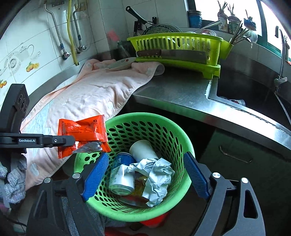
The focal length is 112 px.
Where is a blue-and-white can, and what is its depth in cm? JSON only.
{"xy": [122, 174], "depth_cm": 24.4}
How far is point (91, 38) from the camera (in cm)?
59.3
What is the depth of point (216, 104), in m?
0.251
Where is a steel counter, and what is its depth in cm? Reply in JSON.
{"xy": [182, 90], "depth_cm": 31.8}
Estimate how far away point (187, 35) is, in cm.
27.9
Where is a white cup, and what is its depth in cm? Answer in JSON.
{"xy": [144, 149], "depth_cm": 30.8}
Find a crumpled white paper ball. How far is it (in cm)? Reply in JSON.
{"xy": [156, 177], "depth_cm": 22.1}
